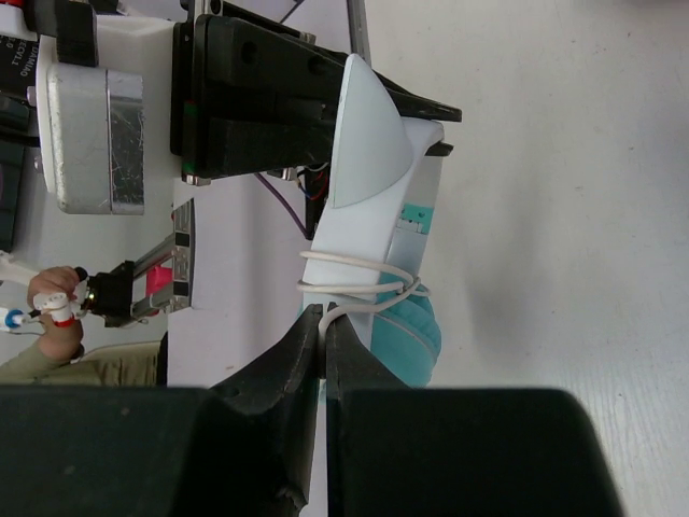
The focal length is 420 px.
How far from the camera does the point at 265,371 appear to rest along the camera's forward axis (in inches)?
3.35

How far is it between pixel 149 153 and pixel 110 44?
3.8 centimetres

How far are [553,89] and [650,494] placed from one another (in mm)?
328

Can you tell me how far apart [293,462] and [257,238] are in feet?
2.201

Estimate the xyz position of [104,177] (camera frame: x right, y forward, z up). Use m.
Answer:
(-0.070, 0.122, 0.026)

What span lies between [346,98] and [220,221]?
2.352 feet

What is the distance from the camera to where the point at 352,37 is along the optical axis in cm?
60.2

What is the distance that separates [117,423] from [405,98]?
7.55 inches

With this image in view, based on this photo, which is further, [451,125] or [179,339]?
[179,339]

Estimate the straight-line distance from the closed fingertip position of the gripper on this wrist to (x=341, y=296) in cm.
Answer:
1.1

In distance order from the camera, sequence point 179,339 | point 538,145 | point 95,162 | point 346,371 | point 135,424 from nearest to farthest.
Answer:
point 135,424, point 346,371, point 95,162, point 538,145, point 179,339

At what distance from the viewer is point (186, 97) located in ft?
0.536

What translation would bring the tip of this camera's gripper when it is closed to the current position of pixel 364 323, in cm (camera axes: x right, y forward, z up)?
(1.4, 0.8, -0.5)

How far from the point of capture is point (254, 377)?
0.081 metres

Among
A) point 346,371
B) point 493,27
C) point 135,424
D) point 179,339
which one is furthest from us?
point 179,339

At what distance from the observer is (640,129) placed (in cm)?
32.1

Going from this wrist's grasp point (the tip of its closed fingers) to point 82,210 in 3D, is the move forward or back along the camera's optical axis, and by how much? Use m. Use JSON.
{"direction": "back", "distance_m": 0.025}

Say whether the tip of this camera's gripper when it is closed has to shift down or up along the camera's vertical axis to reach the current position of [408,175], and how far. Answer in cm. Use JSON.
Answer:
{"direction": "up", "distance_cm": 5.3}

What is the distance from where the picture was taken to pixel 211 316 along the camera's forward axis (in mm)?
798

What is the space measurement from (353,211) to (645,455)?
0.291 m

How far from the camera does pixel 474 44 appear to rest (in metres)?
0.441

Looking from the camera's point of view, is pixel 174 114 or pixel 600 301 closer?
pixel 174 114

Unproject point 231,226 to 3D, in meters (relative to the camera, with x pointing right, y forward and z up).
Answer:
(-0.209, 0.782, 0.071)

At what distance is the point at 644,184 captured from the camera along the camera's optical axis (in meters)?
0.314

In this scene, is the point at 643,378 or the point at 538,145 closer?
the point at 643,378

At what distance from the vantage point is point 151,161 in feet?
0.522

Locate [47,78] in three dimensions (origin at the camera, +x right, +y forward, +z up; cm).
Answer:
(-7.9, 11.1, 5.0)
